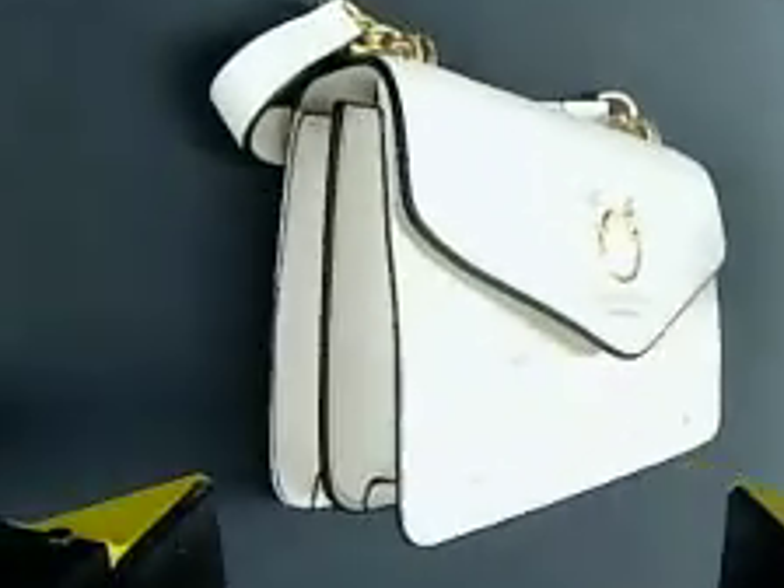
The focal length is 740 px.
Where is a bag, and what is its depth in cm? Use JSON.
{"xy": [495, 260], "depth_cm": 21.7}
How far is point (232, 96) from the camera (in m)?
0.197
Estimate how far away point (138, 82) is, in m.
0.199
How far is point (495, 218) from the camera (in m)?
0.220
